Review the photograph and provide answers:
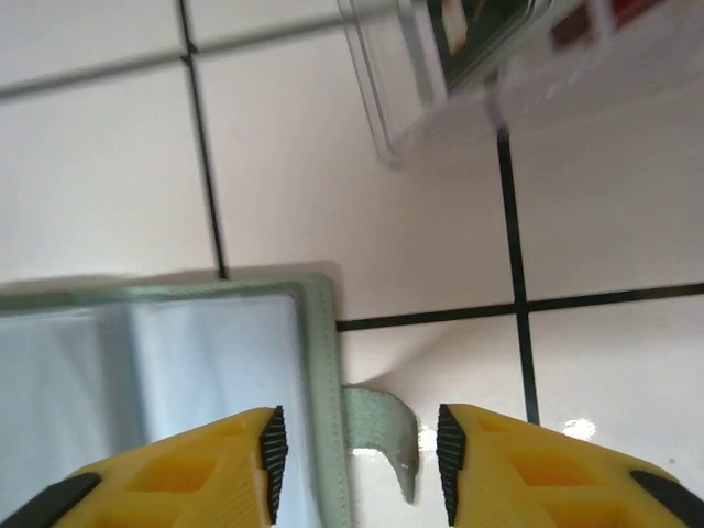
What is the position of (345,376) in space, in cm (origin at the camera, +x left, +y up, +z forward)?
(0.2, -3.7, 15.1)

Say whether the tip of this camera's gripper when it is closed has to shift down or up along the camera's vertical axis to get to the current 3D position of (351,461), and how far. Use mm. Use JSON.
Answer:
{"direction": "down", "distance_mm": 33}

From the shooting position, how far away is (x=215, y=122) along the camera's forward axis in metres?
0.15

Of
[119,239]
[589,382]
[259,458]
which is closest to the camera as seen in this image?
[259,458]

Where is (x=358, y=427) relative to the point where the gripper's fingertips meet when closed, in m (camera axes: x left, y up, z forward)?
(0.000, -0.020, 0.055)

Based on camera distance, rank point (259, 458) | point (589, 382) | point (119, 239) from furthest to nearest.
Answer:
point (119, 239)
point (589, 382)
point (259, 458)

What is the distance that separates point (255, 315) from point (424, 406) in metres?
0.07

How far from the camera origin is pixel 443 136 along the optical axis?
0.14 metres

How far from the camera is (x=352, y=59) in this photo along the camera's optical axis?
0.467 feet

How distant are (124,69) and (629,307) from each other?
0.622 ft

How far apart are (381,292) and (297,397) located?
0.149ft

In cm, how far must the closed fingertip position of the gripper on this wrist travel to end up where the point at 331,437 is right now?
5.9

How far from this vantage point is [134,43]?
0.501 ft

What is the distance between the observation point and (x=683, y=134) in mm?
130

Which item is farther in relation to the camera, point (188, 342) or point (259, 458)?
point (188, 342)

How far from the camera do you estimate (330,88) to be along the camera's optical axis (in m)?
0.14

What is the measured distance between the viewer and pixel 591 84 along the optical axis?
13.2 centimetres

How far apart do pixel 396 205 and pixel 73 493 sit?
11.3 cm

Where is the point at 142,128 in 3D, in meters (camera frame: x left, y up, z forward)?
(0.075, 0.051, 0.155)

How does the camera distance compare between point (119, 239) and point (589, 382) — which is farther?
point (119, 239)

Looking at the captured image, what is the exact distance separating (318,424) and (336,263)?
2.15 inches

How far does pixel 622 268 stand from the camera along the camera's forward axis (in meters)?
0.14

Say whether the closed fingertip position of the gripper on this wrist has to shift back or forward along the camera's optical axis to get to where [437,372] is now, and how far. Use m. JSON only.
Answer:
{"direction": "forward", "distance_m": 0.054}

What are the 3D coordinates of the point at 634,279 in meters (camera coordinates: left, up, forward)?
(-0.089, -0.004, 0.135)

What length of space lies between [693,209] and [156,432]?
0.635ft

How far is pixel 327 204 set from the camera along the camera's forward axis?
14.8 cm

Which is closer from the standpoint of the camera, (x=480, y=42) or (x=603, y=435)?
(x=480, y=42)
